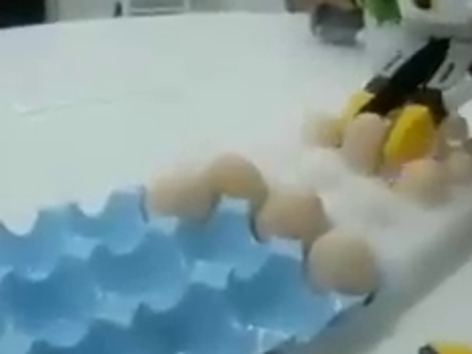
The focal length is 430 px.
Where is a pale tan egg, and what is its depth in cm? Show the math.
Pixel: (292, 215)
Opposite edges: (258, 212), (327, 219)
Apparent span = sqrt((327 - 258)**2 + (219 - 212)**2) = 69 px
True span ~ 3.9 cm
Depth = focal length * true span / apparent span = 430 * 3.9 / 69 = 24.3 cm
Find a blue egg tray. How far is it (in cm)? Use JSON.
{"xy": [112, 312], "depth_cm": 17.0}
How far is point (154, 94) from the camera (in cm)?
54.4
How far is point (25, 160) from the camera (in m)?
0.37
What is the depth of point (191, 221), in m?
0.24
